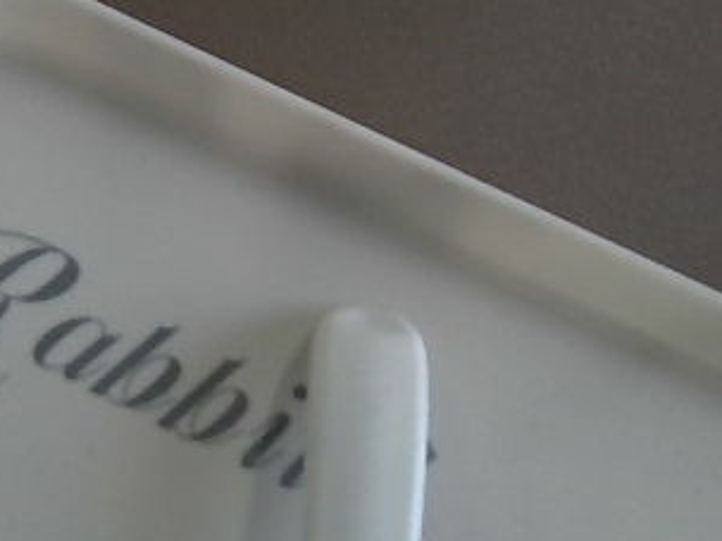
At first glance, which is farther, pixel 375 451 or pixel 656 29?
pixel 656 29

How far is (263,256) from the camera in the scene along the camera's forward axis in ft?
0.57

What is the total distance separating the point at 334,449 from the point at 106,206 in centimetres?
5.2

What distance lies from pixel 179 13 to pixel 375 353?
67 millimetres

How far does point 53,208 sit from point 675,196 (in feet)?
0.34

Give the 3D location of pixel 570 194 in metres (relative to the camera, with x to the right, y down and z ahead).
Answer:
(0.034, -0.013, 0.187)

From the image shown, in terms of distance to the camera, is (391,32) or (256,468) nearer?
(256,468)

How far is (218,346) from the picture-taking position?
170 mm

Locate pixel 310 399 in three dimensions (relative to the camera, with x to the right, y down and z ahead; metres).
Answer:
(-0.008, 0.019, 0.165)

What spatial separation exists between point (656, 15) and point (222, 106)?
80 millimetres

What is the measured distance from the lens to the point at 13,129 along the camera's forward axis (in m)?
0.17

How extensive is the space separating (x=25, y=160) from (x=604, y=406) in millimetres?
99

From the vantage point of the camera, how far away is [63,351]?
6.51 inches

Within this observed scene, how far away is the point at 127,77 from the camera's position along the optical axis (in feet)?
0.56

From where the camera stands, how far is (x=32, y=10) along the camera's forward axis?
0.551 feet

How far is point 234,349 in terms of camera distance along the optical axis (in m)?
0.17

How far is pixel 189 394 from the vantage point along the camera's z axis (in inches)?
6.59

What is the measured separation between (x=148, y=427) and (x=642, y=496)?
0.08 metres

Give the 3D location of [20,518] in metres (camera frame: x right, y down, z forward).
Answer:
(-0.050, 0.037, 0.159)

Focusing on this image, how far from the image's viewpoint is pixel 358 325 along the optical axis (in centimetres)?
16.8
